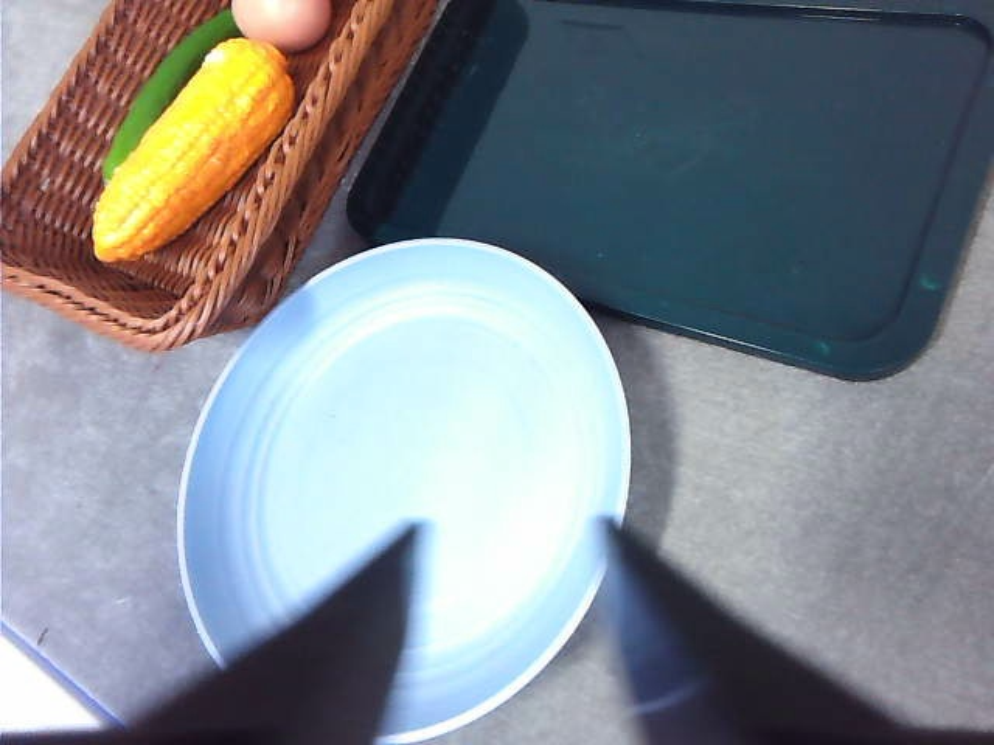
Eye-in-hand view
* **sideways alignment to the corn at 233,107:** Left 0.14 metres
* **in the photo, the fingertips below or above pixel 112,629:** Above
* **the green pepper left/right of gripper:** Left
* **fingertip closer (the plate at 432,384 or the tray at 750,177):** The plate
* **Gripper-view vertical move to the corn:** Up
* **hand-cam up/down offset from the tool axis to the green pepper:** Up 0.09 metres
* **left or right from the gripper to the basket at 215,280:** Left
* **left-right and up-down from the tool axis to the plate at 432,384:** Left 0.03 metres / down 0.05 metres
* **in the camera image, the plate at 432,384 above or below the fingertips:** Above
